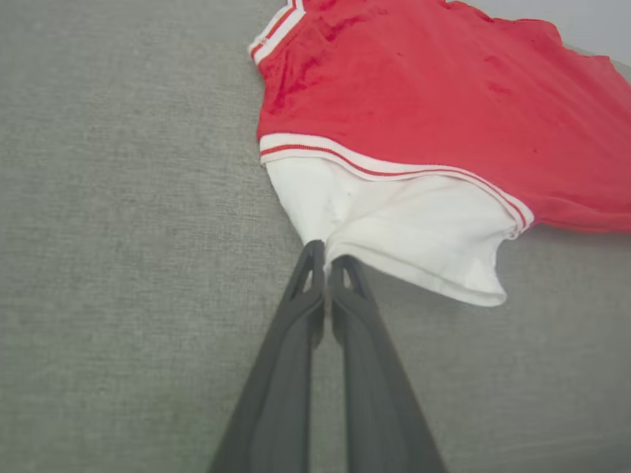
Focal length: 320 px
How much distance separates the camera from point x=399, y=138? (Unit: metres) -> 0.204 m.
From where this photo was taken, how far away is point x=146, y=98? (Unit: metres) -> 0.193 m.
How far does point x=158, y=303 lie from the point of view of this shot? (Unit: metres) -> 0.150 m.
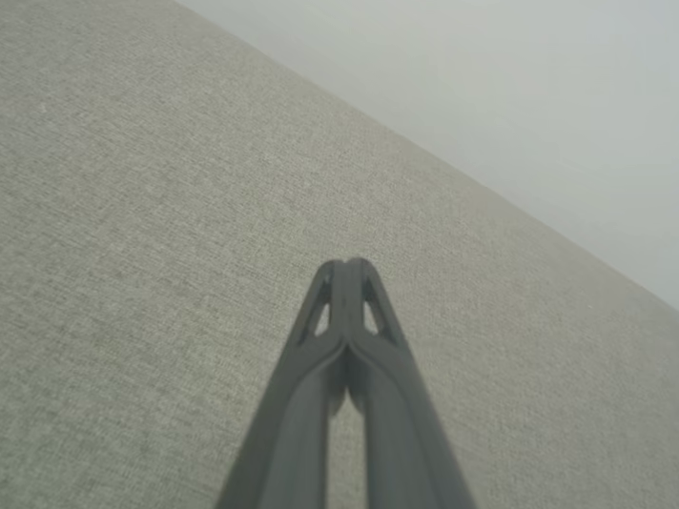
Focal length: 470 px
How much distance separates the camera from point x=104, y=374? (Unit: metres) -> 0.173 m.
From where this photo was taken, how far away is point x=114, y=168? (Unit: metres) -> 0.236 m.
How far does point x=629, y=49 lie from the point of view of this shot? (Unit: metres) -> 0.530 m.
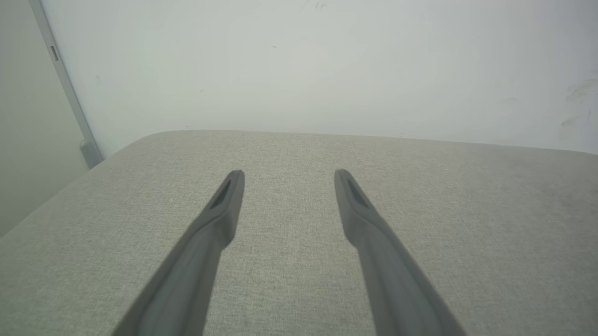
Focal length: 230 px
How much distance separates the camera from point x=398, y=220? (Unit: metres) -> 0.267 m.
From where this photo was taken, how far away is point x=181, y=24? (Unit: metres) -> 0.561 m.
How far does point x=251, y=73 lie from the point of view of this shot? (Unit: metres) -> 0.609 m.
